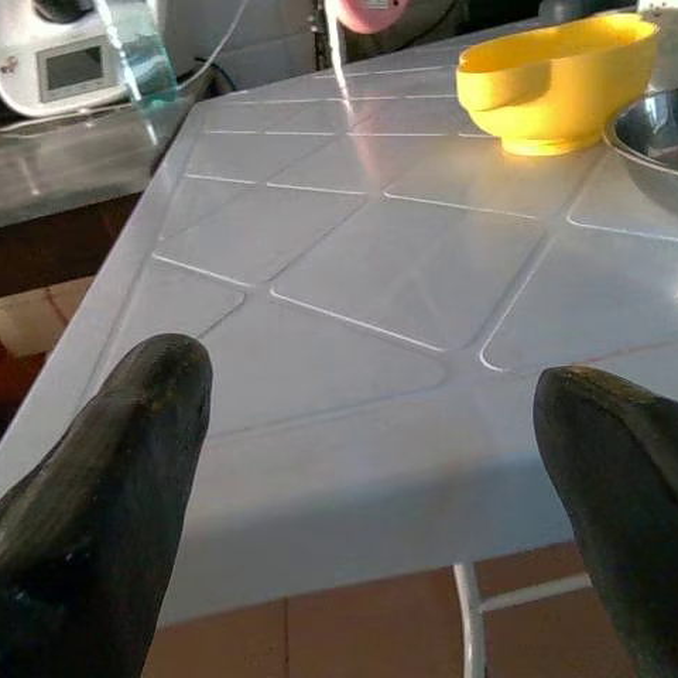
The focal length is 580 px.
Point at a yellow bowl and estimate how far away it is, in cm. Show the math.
Position in the image: (543, 88)
Edges: (467, 109), (651, 68)
Size in the image = √((651 − 467)² + (109 − 68)²) = 189 px
True size ≈ 9.8 cm
Depth = focal length × true size ÷ size in the image = 580 × 9.8 ÷ 189 = 30.1 cm
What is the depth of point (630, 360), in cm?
18.4
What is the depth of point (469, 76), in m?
0.309
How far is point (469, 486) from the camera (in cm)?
16.3
